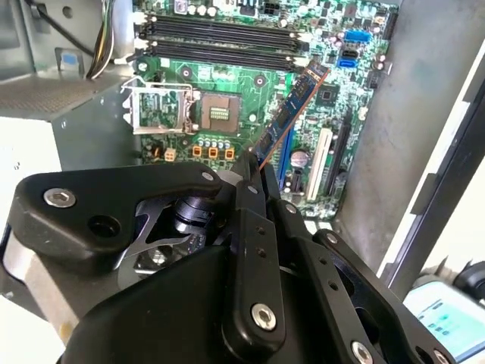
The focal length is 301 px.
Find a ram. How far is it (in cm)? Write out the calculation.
Position in the image: (292, 107)
Edge pixels: (258, 158), (321, 64)
Size in the image = √((321 − 258)² + (158 − 64)²) = 113 px
Real size ≈ 5.4 cm
Distance from the camera = focal length × real size ÷ size in the image = 301 × 5.4 ÷ 113 = 14.4 cm
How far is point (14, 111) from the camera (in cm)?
19.2
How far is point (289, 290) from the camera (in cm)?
8.3
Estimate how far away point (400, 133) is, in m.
0.265
